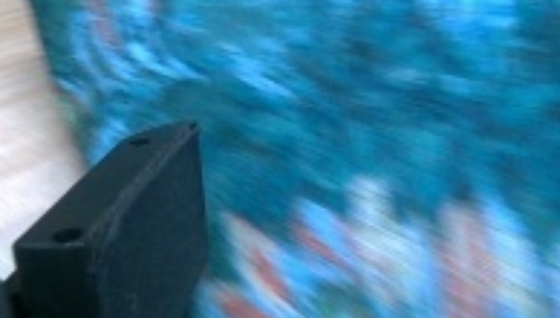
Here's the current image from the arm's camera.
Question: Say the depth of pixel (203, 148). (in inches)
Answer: 5 in

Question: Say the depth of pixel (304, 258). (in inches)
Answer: 5 in

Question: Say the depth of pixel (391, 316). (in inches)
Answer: 5 in

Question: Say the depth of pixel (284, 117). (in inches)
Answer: 5 in

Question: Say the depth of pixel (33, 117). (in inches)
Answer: 6 in

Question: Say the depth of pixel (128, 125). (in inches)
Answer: 5 in

